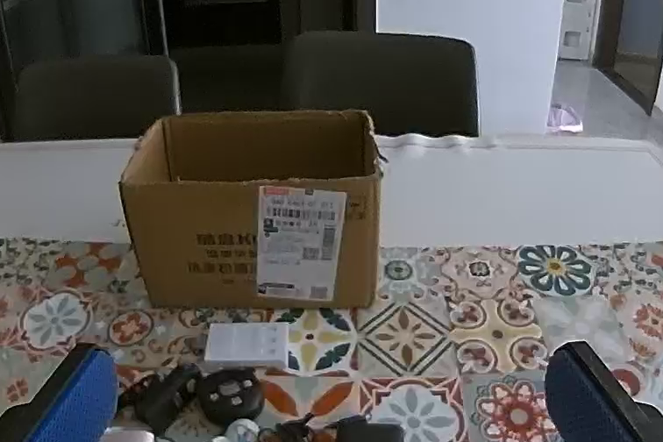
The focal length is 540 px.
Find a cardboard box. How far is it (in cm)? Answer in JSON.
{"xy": [315, 155], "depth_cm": 59.0}
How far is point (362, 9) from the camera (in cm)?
157.2
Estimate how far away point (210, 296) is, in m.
0.522
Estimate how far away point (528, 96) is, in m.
1.718
